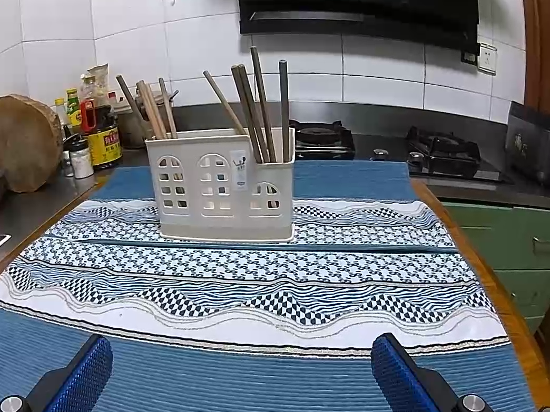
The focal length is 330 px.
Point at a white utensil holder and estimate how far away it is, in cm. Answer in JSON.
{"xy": [212, 189], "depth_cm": 41.0}
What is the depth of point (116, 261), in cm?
42.9
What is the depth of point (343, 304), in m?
0.327
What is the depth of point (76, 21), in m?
0.915
